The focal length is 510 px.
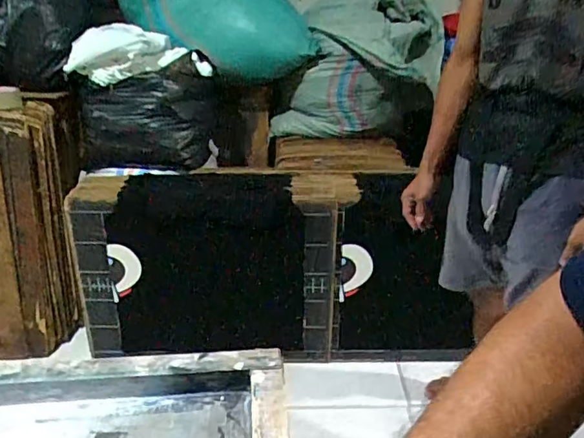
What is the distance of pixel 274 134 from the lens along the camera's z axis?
2.012 metres

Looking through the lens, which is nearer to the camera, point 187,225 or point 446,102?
point 446,102

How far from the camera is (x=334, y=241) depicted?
1.556 metres

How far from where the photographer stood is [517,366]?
0.351 m

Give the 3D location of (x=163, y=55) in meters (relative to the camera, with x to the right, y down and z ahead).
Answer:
(-0.398, -0.509, 1.586)

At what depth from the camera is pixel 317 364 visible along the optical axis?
67.74 inches

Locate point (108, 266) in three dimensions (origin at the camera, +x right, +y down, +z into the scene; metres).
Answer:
(-0.561, 0.145, 1.558)

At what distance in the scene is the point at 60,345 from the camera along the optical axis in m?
1.779

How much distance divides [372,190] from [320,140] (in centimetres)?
45.9

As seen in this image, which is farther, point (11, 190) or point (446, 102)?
point (11, 190)

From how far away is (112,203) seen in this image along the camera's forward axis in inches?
60.70

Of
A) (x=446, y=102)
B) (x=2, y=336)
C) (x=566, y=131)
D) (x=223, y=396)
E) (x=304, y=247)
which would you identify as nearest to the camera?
(x=223, y=396)

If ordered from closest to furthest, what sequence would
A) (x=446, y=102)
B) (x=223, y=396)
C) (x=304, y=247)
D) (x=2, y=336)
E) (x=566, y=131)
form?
(x=223, y=396), (x=566, y=131), (x=446, y=102), (x=304, y=247), (x=2, y=336)

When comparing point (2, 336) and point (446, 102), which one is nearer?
point (446, 102)

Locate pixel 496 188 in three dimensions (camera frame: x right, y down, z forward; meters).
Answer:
(0.425, -0.064, 1.062)

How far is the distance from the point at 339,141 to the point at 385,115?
0.194 m

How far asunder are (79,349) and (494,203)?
143.9 centimetres

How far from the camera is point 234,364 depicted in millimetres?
610

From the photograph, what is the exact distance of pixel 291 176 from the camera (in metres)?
1.646

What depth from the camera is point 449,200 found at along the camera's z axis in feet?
4.159

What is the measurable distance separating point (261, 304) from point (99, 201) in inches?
23.17

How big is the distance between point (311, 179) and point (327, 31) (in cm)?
50.2

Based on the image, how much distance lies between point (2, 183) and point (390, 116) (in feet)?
4.360
